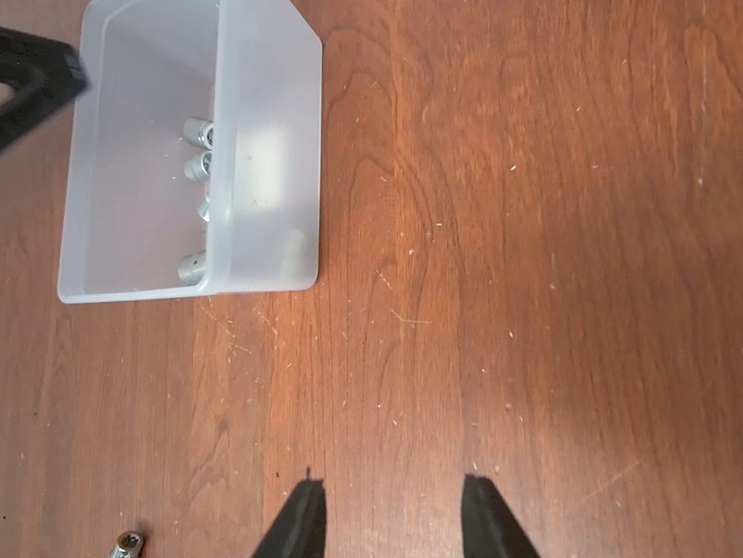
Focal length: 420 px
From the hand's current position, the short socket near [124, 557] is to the left.
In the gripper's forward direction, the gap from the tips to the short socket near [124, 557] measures 8.7 cm.
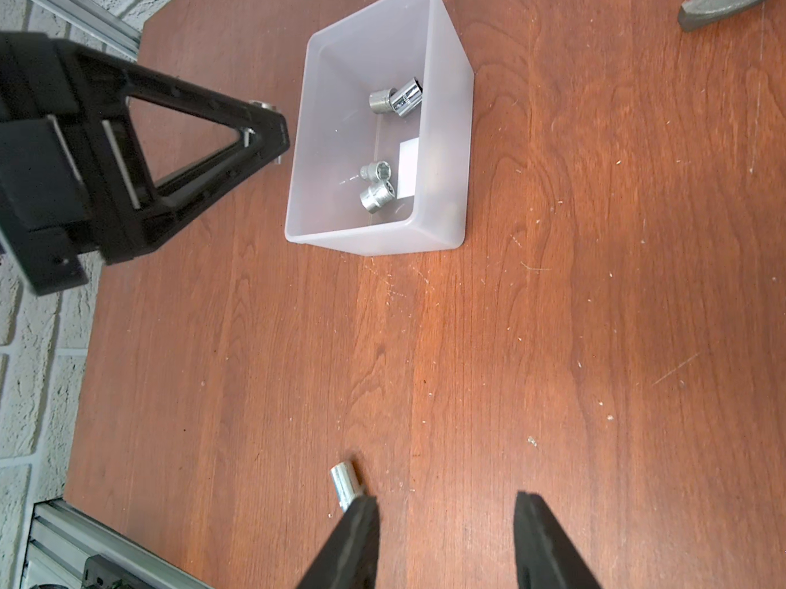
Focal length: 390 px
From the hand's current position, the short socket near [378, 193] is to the left.
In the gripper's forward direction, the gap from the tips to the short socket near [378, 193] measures 24.2 cm.
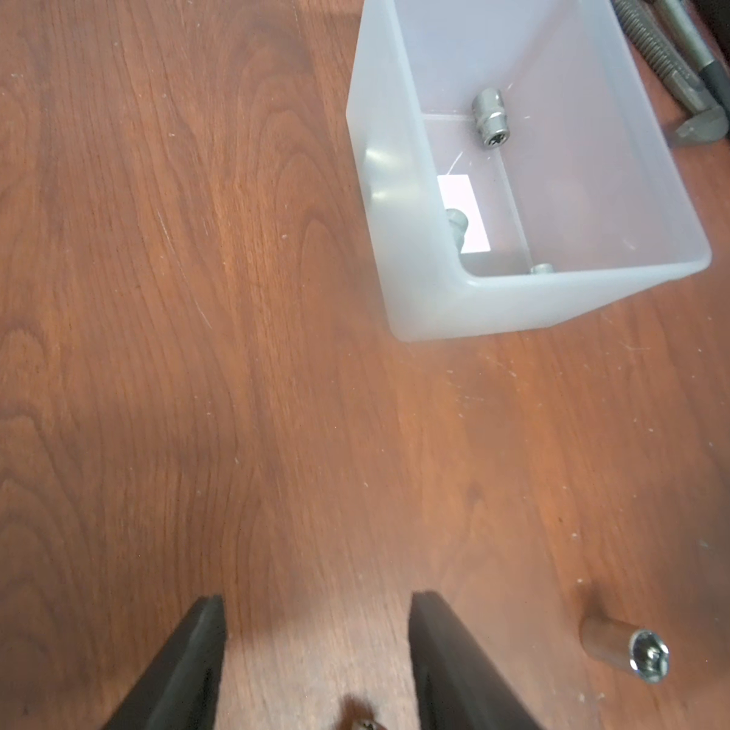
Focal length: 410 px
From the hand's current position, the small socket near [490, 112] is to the right.
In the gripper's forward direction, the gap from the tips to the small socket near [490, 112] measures 20.6 cm.
